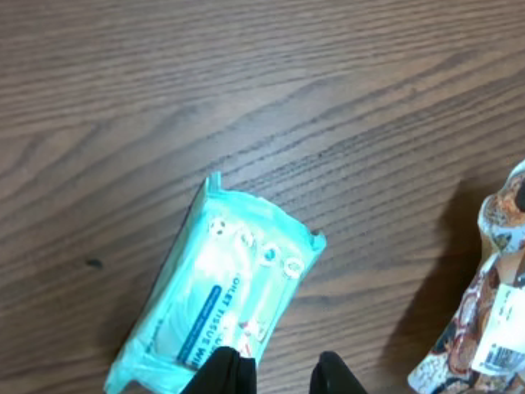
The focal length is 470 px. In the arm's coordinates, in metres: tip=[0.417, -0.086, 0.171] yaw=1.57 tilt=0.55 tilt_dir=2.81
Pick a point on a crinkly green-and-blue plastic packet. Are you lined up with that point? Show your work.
Crinkly green-and-blue plastic packet: pixel (244, 251)
Spot straight below the gripper: (216, 290)
Offset right in the image ≈ 0.015 m
Offset up in the image ≈ 0.020 m
Image right, in the arm's axes = (cos(yaw), sin(yaw)) = (cos(1.57), sin(1.57)) = (0.001, 1.000)
Image up, in the arm's axes = (-sin(yaw), cos(yaw)) = (-1.000, 0.001)
Move = offset right · image right + offset up · image up = 0.015 · (0.001, 1.000) + 0.020 · (-1.000, 0.001) = (-0.020, 0.015) m
Target = tip + move = (0.417, -0.086) + (-0.020, 0.015) = (0.397, -0.071) m
Distance to move = √((-0.020)² + 0.015²) = 0.025 m
Lined up (within 0.02 m)? 0.025 ≥ 0.02, so no
